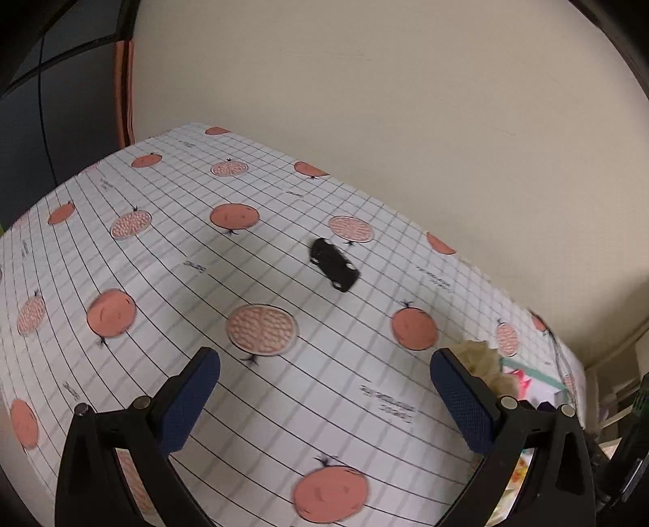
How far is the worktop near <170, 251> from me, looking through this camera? 0.253 m
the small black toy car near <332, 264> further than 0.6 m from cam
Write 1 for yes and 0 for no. 0
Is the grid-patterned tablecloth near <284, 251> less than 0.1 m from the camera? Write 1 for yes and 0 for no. 0
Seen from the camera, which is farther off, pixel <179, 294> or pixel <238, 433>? Pixel <179, 294>
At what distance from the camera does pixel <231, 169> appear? 0.384 m
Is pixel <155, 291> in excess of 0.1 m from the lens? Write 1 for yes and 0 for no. 1
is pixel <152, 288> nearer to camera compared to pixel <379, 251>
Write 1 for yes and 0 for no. 1
